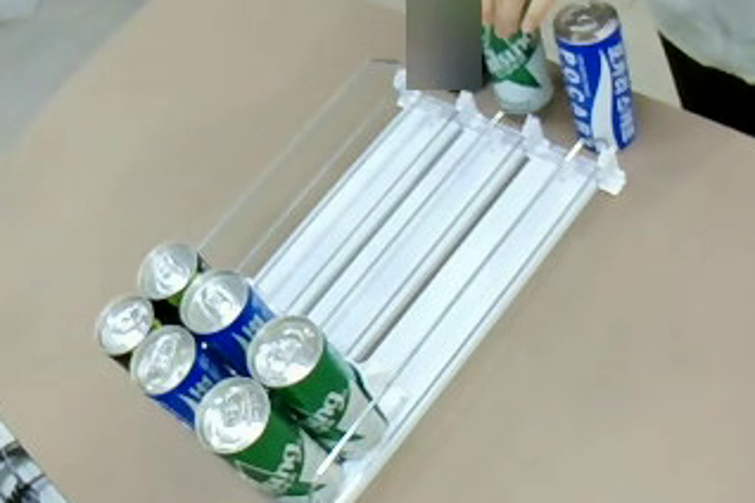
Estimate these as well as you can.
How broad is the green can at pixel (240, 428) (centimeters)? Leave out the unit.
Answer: 4.5
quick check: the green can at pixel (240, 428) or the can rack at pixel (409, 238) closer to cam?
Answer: green can
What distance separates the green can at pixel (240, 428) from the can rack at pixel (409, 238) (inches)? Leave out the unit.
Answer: 10.6
